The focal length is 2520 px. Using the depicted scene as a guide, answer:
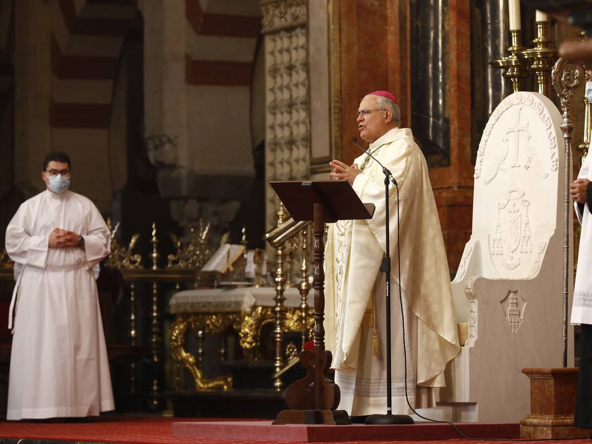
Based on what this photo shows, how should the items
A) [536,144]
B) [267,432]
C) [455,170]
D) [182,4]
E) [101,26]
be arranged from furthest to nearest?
[101,26], [182,4], [455,170], [536,144], [267,432]

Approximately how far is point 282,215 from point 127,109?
19923 millimetres

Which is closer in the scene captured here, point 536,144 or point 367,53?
point 536,144

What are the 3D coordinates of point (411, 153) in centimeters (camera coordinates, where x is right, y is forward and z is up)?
(64, 1406, 38)

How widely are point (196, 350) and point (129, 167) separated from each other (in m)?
16.6

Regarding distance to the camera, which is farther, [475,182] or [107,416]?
[107,416]

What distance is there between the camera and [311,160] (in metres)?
22.7

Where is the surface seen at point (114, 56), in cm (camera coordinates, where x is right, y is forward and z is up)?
(-252, 3501, 229)

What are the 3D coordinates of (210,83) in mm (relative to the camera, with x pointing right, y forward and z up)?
(-993, 29442, 1621)

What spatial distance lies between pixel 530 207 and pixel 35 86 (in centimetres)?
2161

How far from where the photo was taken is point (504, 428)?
13370 mm

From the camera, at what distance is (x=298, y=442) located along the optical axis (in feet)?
38.7

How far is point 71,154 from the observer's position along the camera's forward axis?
3542 cm

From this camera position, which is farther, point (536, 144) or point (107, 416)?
point (107, 416)

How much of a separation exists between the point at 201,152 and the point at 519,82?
42.4ft

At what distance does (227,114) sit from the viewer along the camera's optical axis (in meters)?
29.4

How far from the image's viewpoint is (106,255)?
61.8 ft

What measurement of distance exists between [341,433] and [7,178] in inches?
1217

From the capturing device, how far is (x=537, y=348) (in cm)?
1436

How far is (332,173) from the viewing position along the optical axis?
43.4ft

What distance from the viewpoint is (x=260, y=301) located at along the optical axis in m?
20.5

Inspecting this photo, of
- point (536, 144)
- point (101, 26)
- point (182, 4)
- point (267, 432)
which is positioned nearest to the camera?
point (267, 432)

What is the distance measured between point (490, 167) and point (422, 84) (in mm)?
5546
